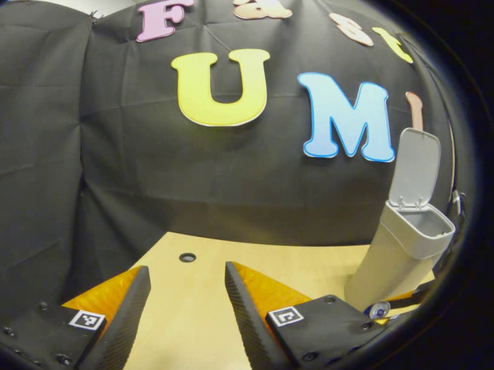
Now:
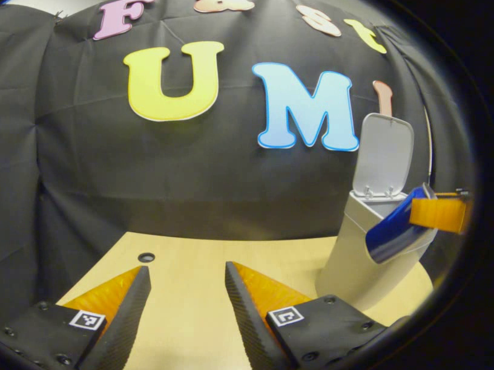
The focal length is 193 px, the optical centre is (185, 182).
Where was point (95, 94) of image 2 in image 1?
[144, 96]
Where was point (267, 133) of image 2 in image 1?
[312, 142]
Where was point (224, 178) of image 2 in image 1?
[270, 183]
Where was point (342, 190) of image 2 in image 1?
[378, 199]
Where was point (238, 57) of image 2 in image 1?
[282, 65]
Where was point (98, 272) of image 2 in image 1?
hidden
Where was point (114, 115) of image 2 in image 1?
[162, 118]
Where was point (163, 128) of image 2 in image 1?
[211, 132]
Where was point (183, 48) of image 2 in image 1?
[230, 54]
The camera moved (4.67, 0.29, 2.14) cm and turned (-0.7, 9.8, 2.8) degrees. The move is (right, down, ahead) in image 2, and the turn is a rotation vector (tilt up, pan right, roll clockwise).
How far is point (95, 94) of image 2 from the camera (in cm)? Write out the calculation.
In image 1: (144, 96)
Lens distortion: too large to triangulate
Depth: about 59.9 cm
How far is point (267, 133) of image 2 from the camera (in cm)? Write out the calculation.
In image 1: (312, 142)
Lens distortion: too large to triangulate
Depth: about 53.6 cm
